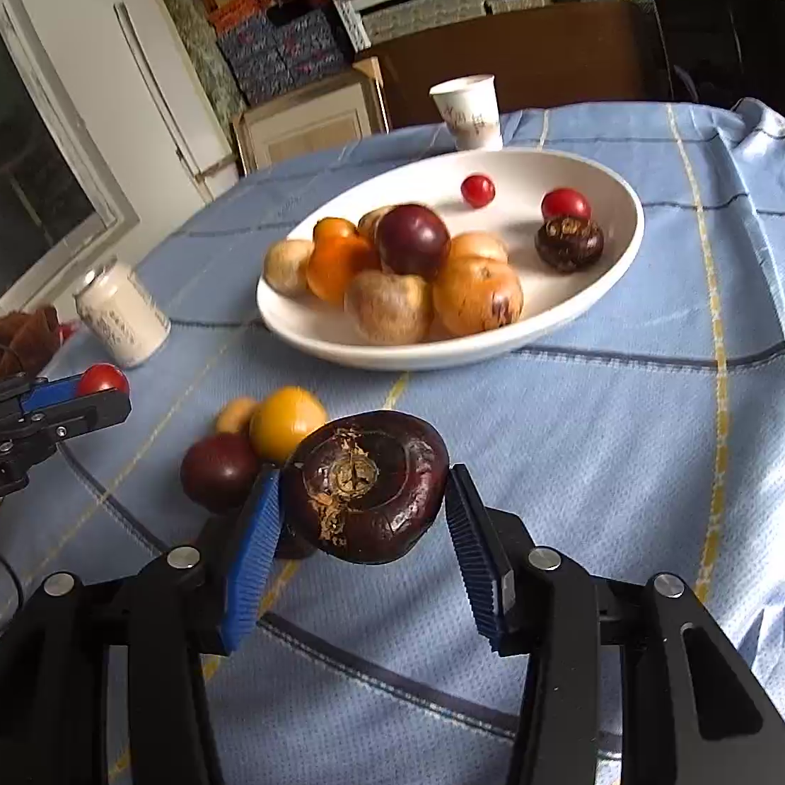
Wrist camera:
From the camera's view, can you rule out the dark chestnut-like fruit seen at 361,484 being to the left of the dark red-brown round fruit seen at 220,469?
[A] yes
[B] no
A

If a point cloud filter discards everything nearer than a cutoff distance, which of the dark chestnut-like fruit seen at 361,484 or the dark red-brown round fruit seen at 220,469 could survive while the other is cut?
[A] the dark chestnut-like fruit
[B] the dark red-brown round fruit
B

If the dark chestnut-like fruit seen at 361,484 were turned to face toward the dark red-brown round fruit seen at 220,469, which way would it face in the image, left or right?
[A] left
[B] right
A

